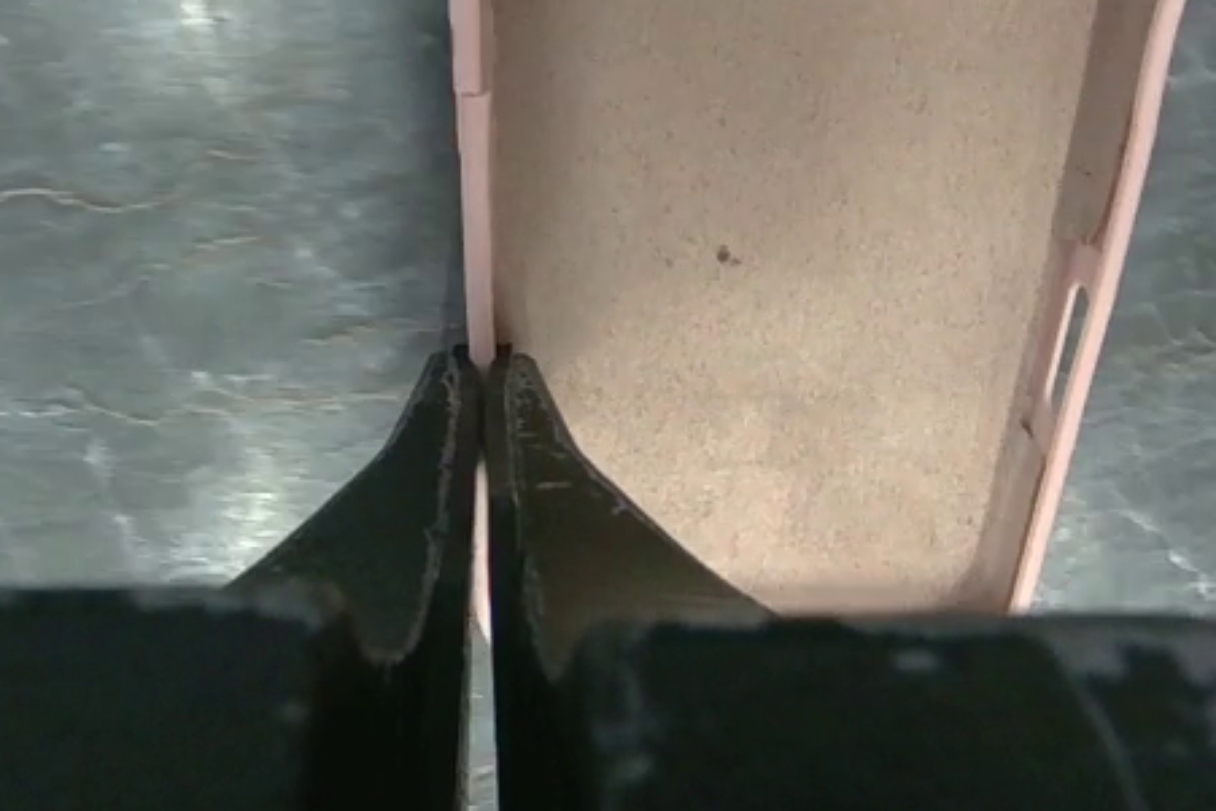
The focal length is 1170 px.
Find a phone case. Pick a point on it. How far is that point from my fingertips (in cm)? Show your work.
Where the fingertips would meet: pixel (487, 383), depth ≈ 14.9 cm
Phone case: pixel (821, 4), depth ≈ 13.1 cm
Forward = object depth − fingertip depth = 13.1 − 14.9 = -1.8 cm
Right of the fingertips ≈ 3.8 cm
Down from the fingertips ≈ -4.5 cm
Straight-line distance = √(forward² + right² + down²) = √((-1.8)² + 3.8² + (-4.5)²) = 6.2 cm
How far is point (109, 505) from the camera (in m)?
0.17
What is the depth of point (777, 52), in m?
0.13
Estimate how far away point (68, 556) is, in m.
0.17
